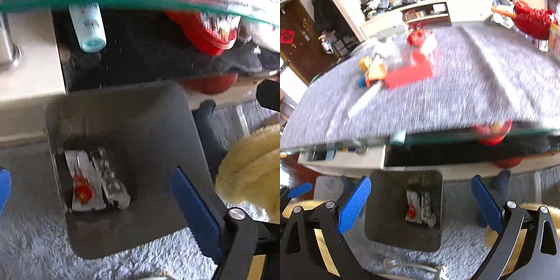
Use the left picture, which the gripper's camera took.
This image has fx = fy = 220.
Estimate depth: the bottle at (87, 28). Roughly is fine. roughly 262 millimetres
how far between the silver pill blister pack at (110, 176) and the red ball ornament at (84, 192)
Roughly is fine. roughly 64 millimetres
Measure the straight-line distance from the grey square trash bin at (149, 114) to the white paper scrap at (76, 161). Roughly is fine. roughly 216 millimetres
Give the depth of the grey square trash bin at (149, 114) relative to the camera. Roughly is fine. roughly 286 millimetres
